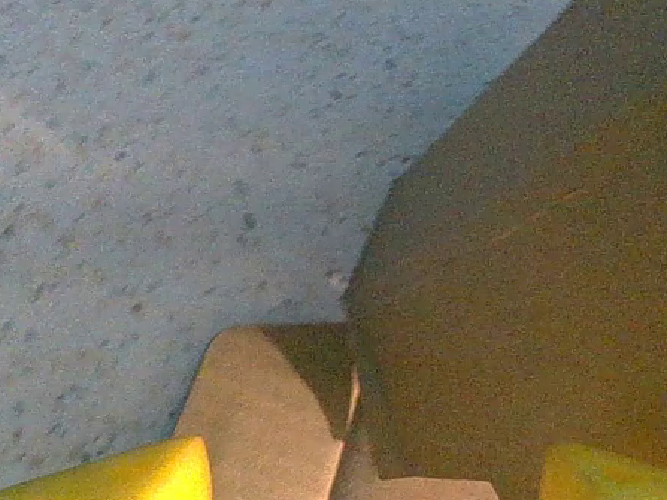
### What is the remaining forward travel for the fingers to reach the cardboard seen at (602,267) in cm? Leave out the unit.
1.3

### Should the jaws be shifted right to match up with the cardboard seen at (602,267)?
yes

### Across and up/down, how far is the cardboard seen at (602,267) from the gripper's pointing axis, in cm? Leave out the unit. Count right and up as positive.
(3.5, 3.1)

